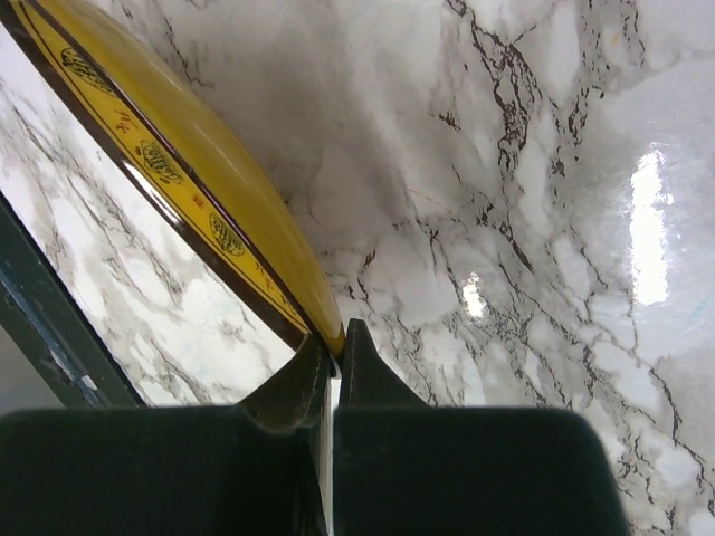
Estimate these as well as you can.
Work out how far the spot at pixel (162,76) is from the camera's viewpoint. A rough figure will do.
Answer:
I'd say 11 cm.
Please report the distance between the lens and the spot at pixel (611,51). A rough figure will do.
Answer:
Approximately 11 cm.
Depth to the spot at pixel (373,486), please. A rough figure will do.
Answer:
3 cm, roughly.
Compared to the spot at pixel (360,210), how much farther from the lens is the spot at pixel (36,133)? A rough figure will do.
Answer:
Around 6 cm, I think.
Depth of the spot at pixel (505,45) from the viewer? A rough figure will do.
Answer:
12 cm or so.
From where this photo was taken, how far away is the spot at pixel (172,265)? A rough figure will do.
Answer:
Somewhere near 24 cm.
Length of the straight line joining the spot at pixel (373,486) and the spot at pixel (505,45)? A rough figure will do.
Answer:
That's roughly 13 cm.
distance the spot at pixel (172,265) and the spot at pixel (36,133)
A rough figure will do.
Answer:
It comes to 10 cm.
